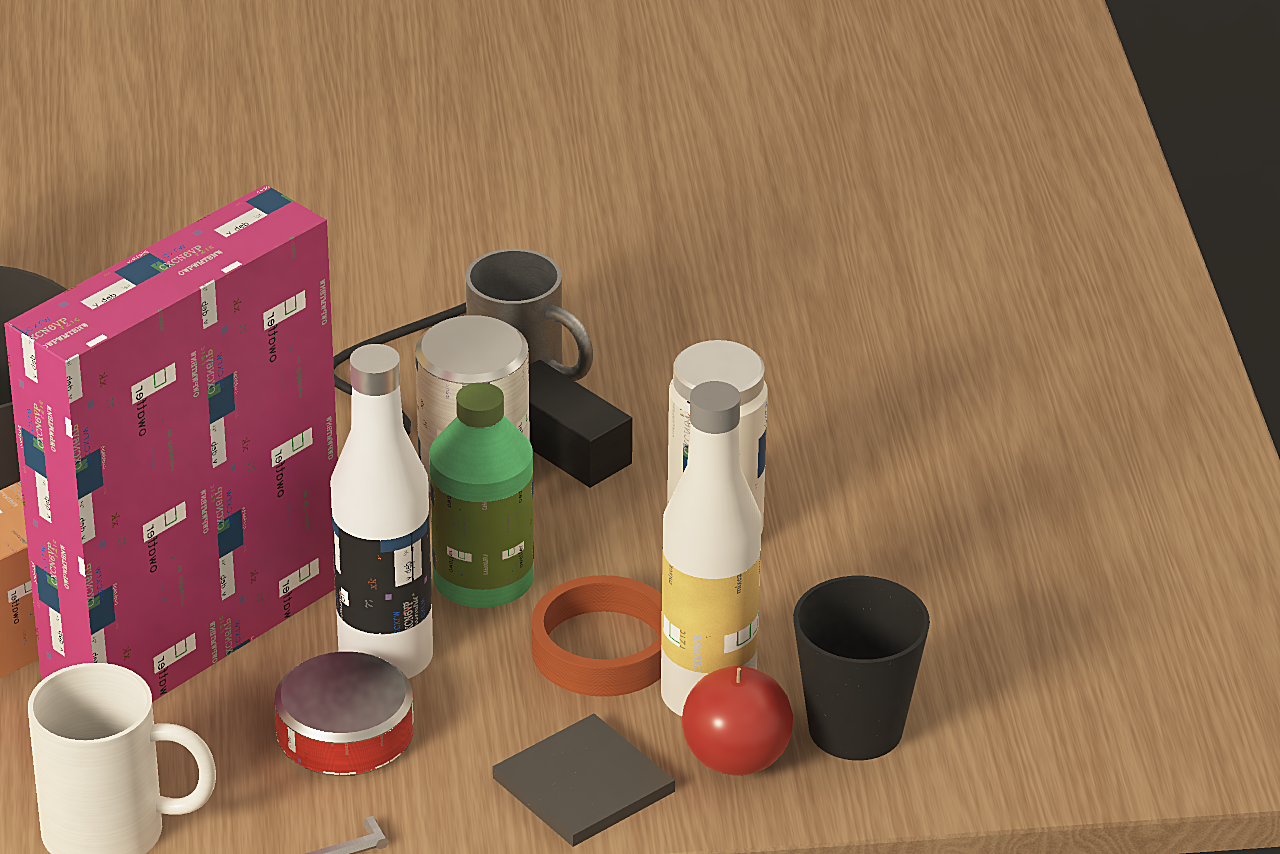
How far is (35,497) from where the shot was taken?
98.94 inches

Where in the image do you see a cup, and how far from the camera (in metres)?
(859, 662), 2.512 metres

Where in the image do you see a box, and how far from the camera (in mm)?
(180, 444), 2525 mm

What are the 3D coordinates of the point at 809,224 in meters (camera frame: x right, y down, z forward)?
(0.123, -0.147, 3.042)

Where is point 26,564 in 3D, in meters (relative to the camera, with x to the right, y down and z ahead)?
(-0.381, 0.085, 2.597)

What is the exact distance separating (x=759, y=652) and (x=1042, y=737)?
19.1cm

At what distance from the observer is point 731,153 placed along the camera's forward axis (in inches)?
122.70

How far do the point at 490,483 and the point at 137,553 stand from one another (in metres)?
0.23

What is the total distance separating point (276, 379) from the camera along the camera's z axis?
2.57 metres

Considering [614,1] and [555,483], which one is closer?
[555,483]

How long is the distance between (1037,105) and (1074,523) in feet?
1.68

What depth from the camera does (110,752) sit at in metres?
2.44

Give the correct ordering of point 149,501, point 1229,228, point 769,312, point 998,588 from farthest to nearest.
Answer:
point 1229,228 > point 769,312 > point 998,588 > point 149,501

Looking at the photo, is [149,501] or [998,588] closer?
[149,501]

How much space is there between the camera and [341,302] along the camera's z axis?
2.96m

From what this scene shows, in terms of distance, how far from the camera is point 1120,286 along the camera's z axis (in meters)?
2.98

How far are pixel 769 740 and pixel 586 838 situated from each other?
0.412ft

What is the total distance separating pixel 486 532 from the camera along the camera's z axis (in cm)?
265.3

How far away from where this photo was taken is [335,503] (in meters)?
2.56
